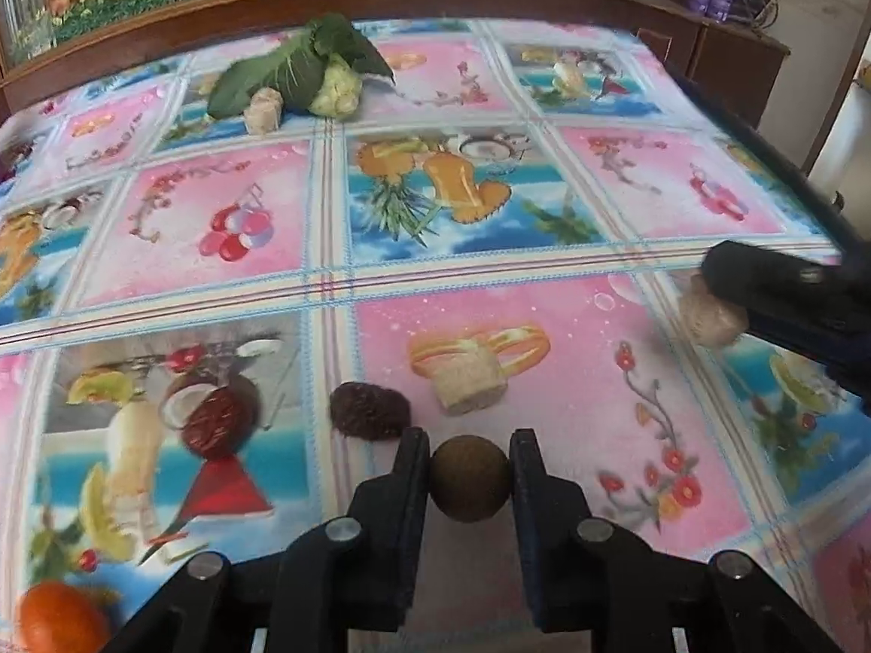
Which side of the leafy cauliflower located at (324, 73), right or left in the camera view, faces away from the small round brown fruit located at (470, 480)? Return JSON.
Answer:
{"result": "left"}
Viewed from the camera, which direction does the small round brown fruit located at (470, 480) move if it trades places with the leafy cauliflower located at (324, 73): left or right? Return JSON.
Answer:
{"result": "left"}
